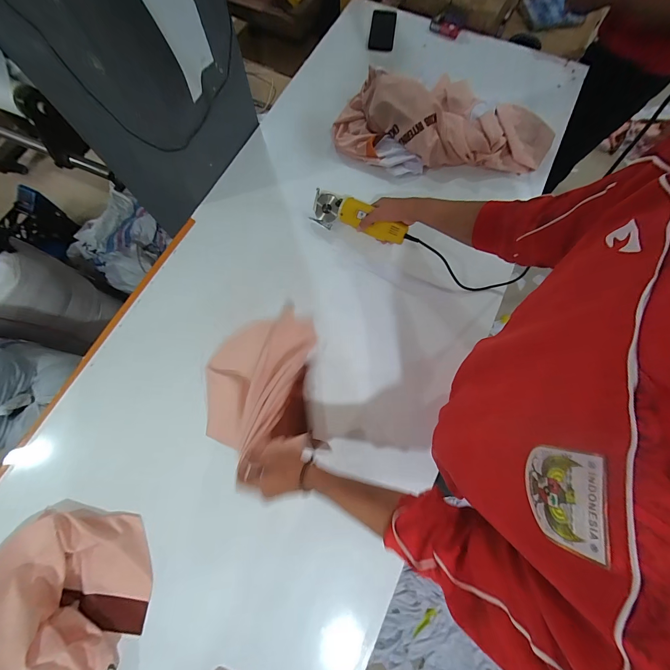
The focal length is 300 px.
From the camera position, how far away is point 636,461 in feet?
0.533

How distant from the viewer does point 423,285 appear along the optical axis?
2.321 ft

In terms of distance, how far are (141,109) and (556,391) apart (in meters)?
0.806

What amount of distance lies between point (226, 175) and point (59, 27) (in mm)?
371

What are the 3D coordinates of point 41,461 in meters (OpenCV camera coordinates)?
(-0.598, 0.258, 0.611)

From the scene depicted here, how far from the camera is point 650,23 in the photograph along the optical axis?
899 mm

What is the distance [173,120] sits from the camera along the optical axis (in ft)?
2.054

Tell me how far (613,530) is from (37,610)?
0.820m

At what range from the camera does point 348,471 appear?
1.916ft

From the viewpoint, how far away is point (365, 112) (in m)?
0.792

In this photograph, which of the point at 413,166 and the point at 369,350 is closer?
the point at 369,350

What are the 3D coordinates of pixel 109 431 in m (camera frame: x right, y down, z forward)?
(-0.474, 0.203, 0.629)

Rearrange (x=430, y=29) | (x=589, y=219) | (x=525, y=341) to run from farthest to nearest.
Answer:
(x=430, y=29) > (x=589, y=219) > (x=525, y=341)

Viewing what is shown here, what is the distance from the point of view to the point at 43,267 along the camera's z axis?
101.3 centimetres

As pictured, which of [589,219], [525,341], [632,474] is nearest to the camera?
[632,474]

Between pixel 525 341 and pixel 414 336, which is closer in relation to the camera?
pixel 525 341

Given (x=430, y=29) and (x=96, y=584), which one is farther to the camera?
(x=430, y=29)

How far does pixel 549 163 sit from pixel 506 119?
154 mm

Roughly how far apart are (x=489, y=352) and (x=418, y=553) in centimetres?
26.4

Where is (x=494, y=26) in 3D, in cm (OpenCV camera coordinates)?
(51.3, -99.2, 96.2)

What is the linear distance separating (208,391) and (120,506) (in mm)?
265

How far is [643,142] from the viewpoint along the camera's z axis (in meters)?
1.624

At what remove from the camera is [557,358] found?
9.72 inches
